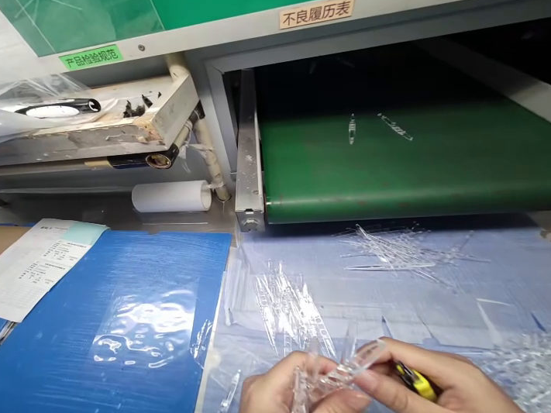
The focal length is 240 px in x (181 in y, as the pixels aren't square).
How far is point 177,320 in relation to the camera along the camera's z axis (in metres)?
0.352

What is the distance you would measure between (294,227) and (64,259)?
0.514 m

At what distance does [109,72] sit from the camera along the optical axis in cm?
43.7

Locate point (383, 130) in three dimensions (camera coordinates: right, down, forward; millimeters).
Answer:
(178, -172, 497)

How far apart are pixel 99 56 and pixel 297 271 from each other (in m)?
0.494

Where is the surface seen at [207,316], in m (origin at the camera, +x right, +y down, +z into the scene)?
(-0.107, 0.236, 0.360)

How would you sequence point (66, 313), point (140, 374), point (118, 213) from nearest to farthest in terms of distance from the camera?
point (140, 374) → point (66, 313) → point (118, 213)

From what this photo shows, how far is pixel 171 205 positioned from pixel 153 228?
0.284 ft

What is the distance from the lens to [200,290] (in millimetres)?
394

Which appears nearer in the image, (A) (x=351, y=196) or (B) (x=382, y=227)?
(A) (x=351, y=196)

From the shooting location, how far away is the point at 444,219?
513 mm

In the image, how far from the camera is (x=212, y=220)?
53.1cm

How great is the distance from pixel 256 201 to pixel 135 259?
12.18 inches

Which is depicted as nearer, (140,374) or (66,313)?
(140,374)

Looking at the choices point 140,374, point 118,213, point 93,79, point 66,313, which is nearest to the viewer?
point 140,374

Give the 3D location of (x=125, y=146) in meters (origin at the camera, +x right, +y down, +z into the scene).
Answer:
(-0.166, -0.090, 0.251)

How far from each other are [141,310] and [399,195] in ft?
1.535

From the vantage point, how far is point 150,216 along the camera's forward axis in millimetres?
541

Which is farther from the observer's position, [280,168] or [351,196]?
[280,168]

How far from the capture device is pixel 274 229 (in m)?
0.501

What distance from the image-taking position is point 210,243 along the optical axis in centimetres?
47.9

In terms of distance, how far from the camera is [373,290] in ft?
1.322

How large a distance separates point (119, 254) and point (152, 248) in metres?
0.076
